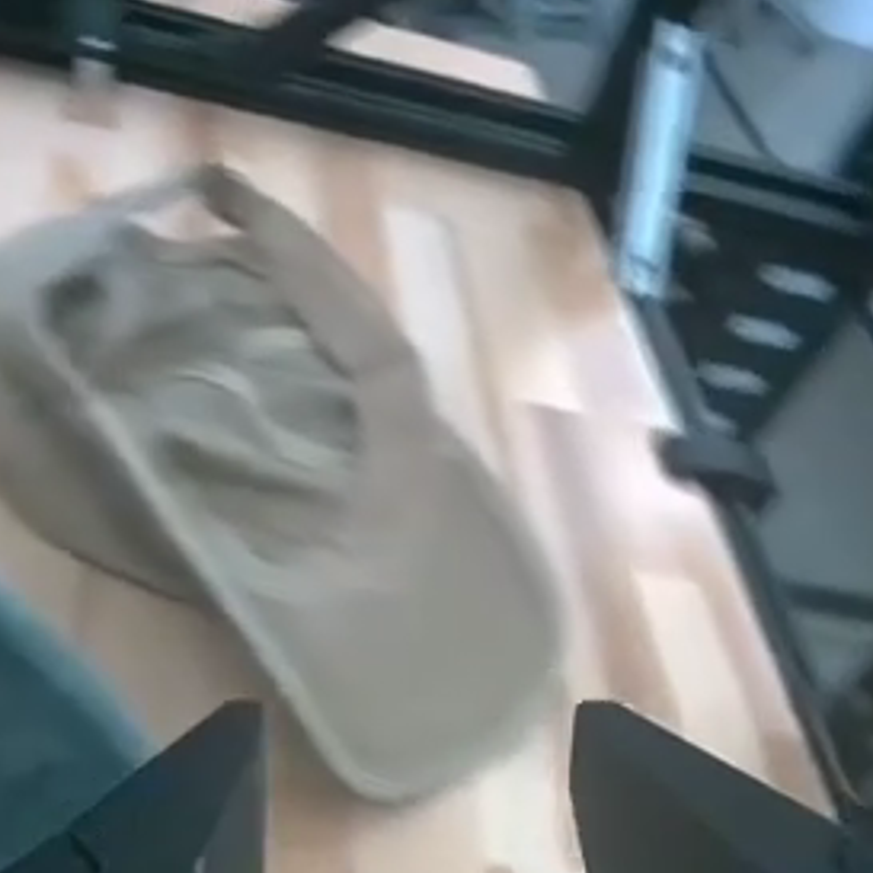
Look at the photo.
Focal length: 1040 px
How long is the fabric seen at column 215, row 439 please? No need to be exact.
24 cm
